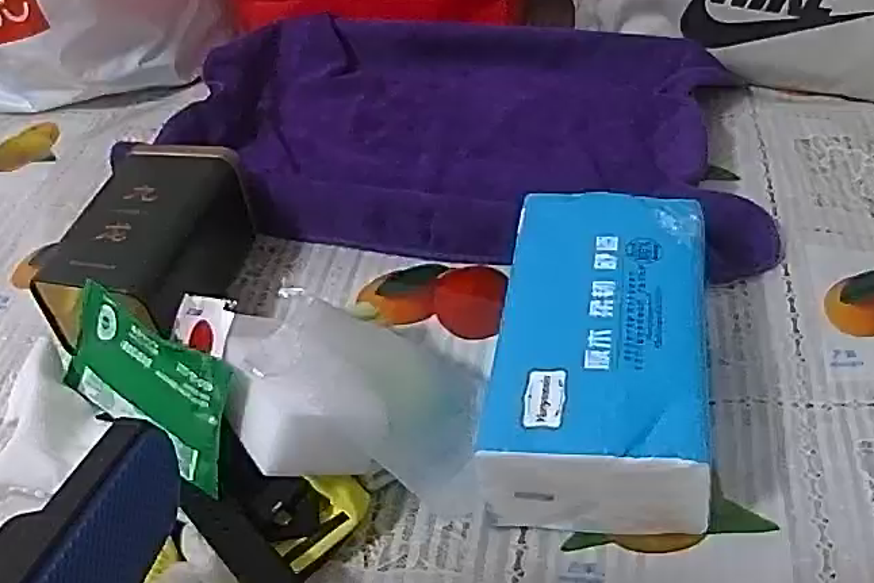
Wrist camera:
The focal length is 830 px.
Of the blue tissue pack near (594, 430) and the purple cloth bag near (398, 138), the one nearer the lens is the blue tissue pack.
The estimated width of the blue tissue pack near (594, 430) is 8 centimetres.
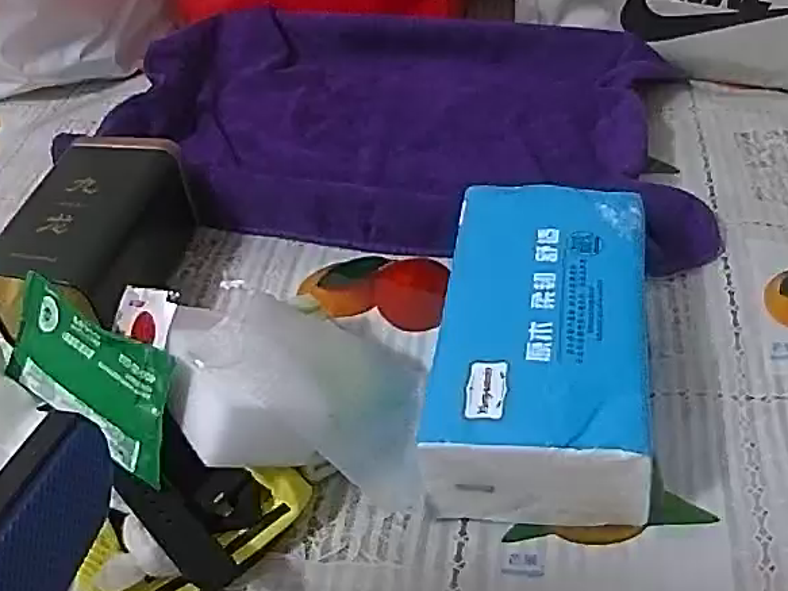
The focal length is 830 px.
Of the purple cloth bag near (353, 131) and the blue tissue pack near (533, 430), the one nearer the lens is the blue tissue pack.
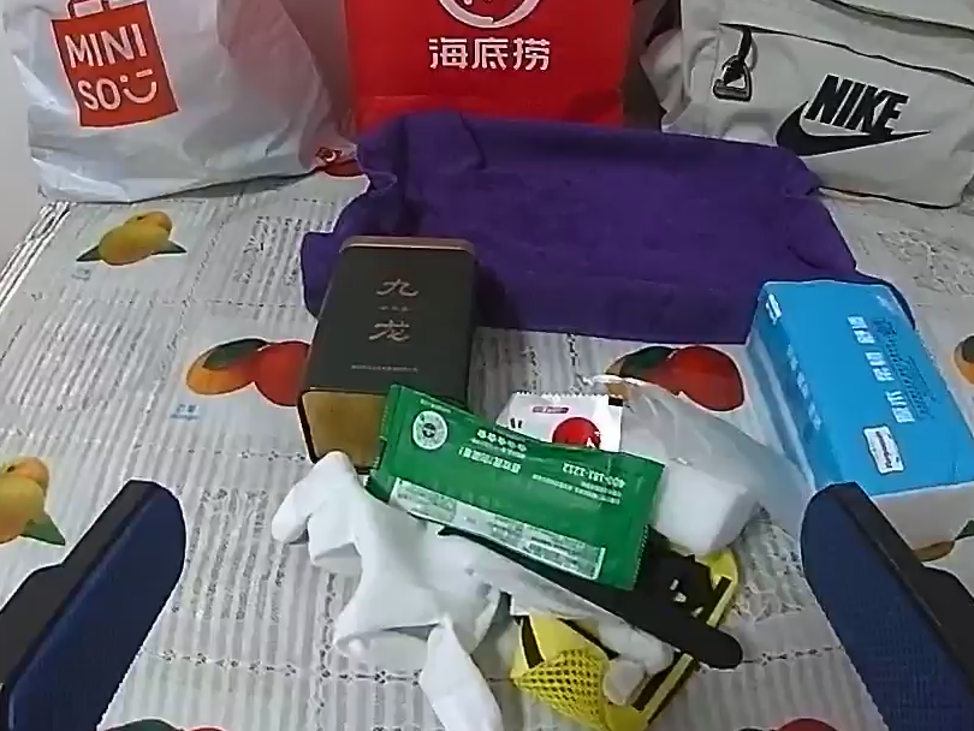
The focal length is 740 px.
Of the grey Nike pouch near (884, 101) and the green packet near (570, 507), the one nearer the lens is the green packet.
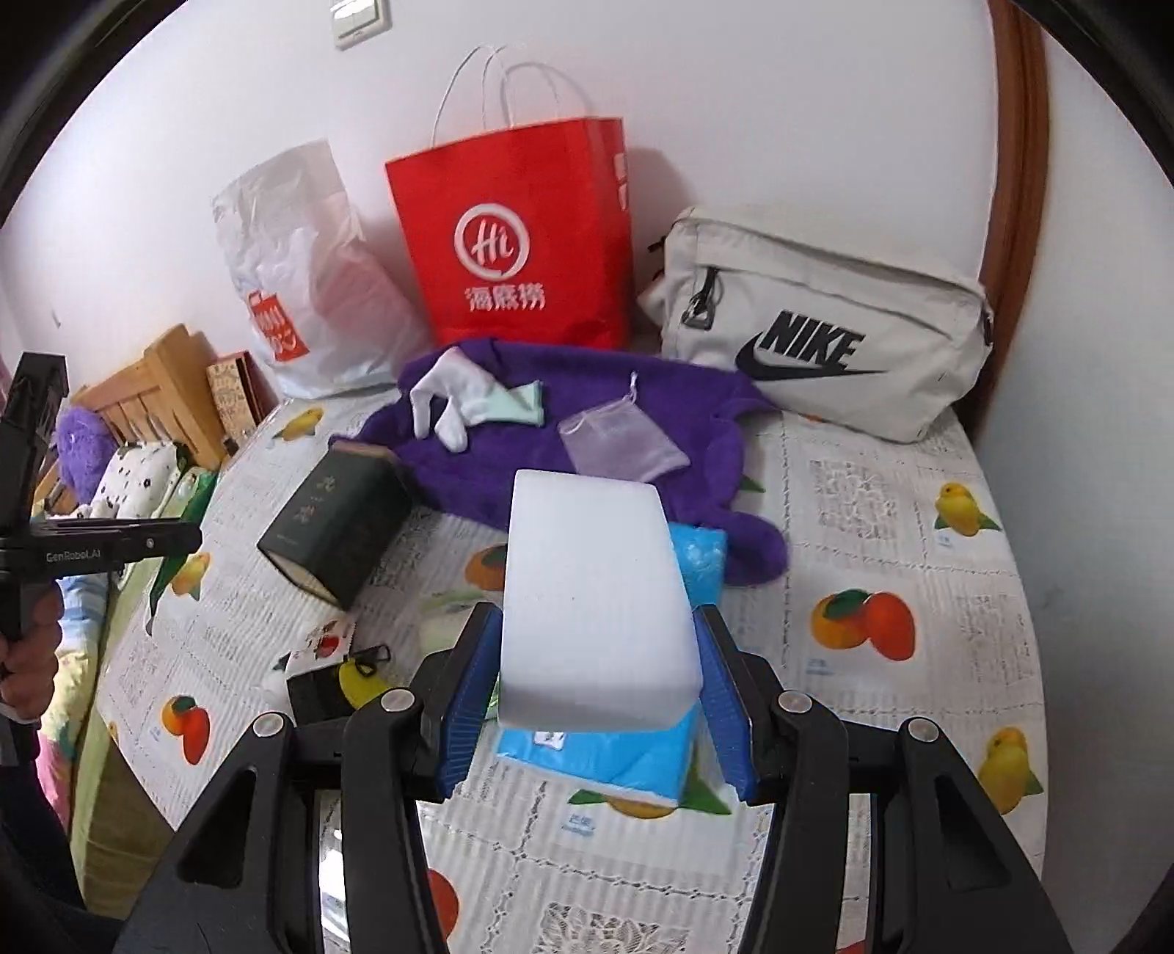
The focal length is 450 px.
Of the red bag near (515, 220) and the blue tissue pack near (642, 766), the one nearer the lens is the blue tissue pack.
